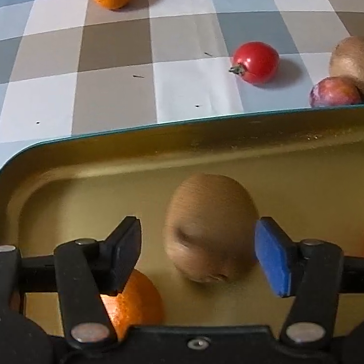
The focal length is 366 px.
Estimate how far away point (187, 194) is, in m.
0.185
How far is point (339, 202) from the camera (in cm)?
22.8
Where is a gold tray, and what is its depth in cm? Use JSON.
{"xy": [294, 138], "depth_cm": 24.6}
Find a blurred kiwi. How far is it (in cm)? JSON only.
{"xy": [210, 225], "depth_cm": 17.4}
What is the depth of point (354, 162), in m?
0.245
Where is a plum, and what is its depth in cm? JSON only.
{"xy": [335, 92], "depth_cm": 24.1}
